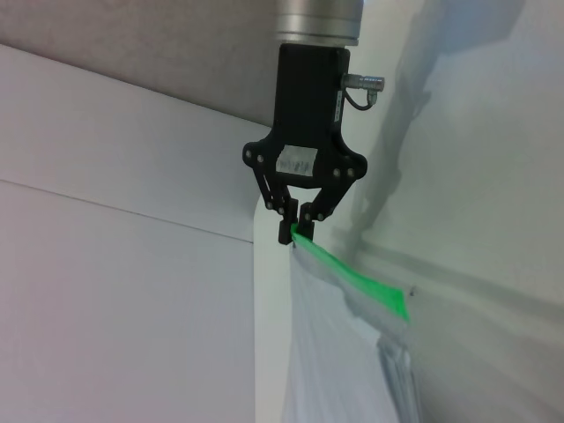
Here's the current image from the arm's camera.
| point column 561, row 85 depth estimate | 11.3 inches |
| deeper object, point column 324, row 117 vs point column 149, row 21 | Point column 149, row 21 |
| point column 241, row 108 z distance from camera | 48.2 inches |
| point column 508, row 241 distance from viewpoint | 12.1 inches |
